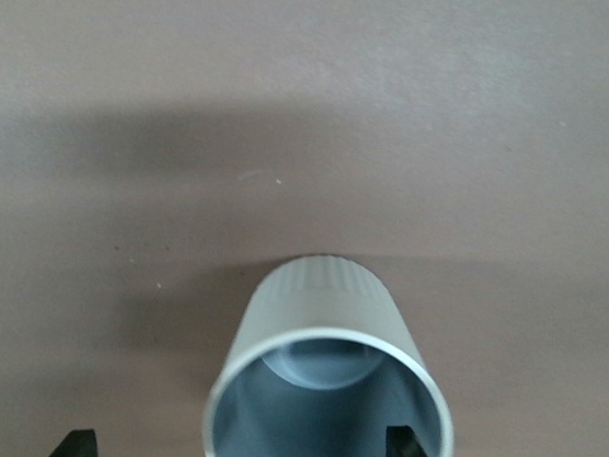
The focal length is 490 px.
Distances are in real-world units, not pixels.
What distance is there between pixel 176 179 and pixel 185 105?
0.035 m

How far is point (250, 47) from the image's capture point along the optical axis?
22.6cm

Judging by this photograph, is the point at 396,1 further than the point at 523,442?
No

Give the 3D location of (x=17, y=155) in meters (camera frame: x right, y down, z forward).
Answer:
(-0.144, -0.037, 0.239)

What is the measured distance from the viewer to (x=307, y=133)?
0.234m

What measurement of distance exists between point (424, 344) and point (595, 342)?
0.086m

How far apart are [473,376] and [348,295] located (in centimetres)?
10.9

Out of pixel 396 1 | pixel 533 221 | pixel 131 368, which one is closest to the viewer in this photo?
pixel 396 1

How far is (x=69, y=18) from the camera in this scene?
0.224m

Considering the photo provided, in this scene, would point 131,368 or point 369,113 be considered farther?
point 131,368

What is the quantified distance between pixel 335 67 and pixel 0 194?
0.179 metres

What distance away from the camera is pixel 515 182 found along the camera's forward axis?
0.777 ft

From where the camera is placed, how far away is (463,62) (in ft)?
0.740

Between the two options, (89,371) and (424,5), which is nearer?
(424,5)

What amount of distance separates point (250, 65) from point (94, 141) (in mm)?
85

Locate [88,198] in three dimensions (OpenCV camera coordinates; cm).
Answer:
(-11.0, -1.5, 24.3)

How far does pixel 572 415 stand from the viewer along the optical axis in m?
0.264

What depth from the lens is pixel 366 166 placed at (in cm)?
23.6

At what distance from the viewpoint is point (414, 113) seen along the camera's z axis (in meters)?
0.231

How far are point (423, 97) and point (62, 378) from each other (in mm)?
243

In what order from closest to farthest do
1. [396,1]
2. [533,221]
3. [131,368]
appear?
[396,1]
[533,221]
[131,368]

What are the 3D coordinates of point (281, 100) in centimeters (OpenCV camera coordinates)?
(-1.1, -5.9, 23.0)

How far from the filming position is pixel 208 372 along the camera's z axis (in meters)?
0.263
